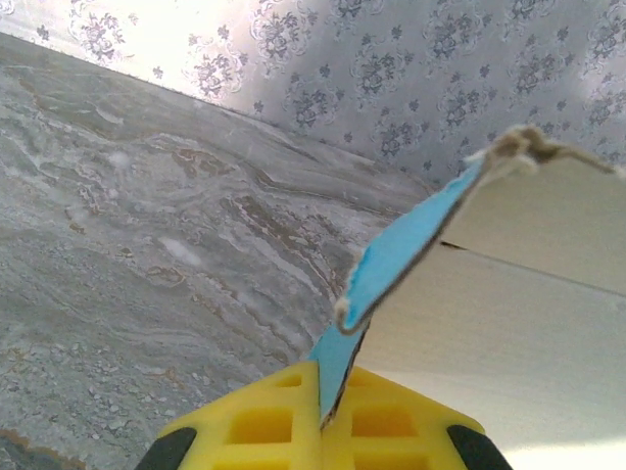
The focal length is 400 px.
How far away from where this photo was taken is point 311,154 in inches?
18.12

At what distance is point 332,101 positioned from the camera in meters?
0.475

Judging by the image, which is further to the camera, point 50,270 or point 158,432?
point 50,270

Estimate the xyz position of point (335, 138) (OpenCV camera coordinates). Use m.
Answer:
(0.028, -0.121, 0.504)

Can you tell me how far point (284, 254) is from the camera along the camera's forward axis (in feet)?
1.009

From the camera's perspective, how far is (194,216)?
30.3 centimetres

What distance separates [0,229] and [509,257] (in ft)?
0.872

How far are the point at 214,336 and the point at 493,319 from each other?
167 millimetres

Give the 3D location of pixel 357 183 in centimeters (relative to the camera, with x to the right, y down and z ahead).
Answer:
(5.0, -5.7, 44.7)

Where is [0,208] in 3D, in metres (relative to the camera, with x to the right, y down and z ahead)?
(-0.190, -0.016, 0.240)

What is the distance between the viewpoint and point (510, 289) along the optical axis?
9.5cm

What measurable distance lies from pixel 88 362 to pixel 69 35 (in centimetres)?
38.1

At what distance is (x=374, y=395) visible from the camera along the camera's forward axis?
0.073 meters

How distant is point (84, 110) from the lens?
35.6 cm

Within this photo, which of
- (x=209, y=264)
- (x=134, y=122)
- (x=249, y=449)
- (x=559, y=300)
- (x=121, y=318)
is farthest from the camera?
(x=134, y=122)

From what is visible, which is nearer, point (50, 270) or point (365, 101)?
point (50, 270)

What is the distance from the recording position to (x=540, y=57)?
456mm

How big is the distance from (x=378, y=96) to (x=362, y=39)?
0.221 ft

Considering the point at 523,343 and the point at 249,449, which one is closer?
the point at 249,449

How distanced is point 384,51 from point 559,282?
411 mm

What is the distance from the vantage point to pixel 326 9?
1.363 ft

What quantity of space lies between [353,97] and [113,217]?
1.024 ft

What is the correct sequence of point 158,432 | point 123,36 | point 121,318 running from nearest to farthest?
point 158,432, point 121,318, point 123,36
